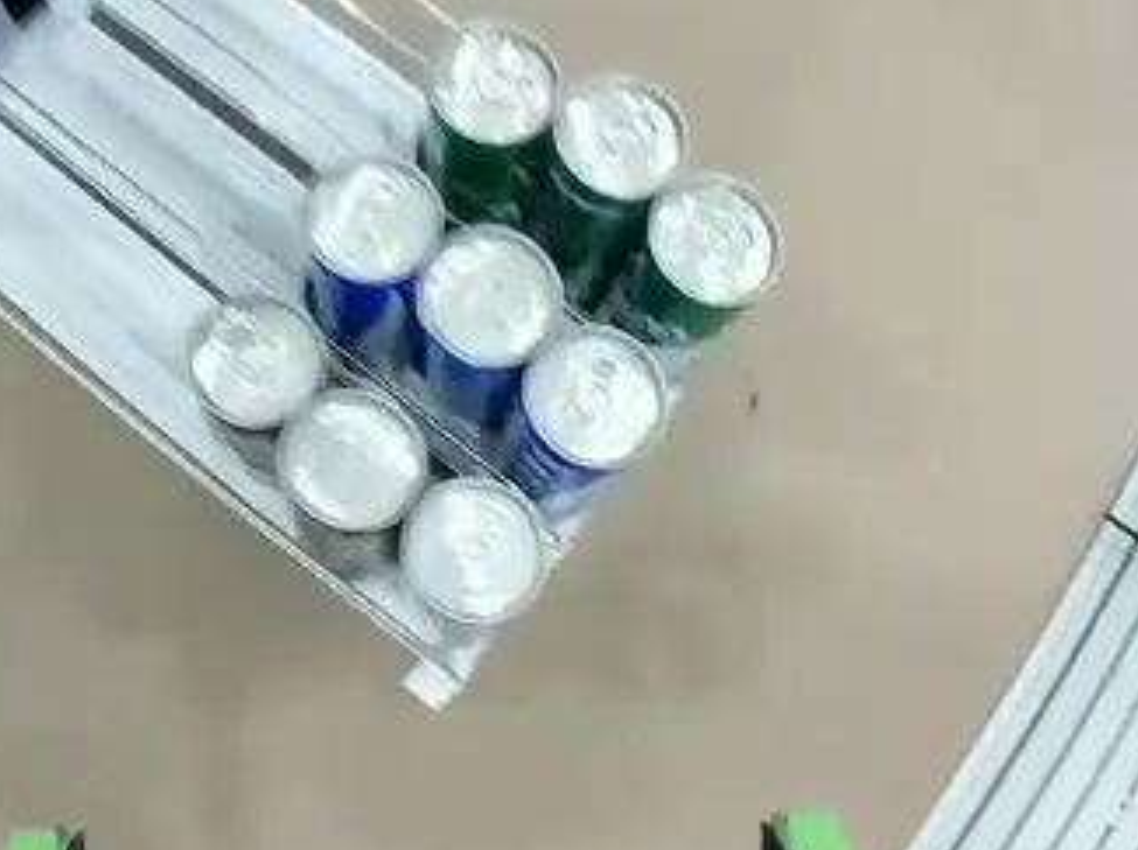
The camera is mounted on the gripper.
**Question:** Poking the slim blue-and-white lettered beverage can at (590, 407) so it drifts toward the blue-white can at (372, 215): right or left side, as the camera sees it?
**Answer:** right

**Question:** To drag a cursor across this photo from the slim blue-and-white lettered beverage can at (590, 407) to the blue-white can at (372, 215), which way would you move the mouse, right or left?
**Answer:** left

**Question:** Would turning the camera left swing it away from or toward the rack at (110, 180)?
**Answer:** toward

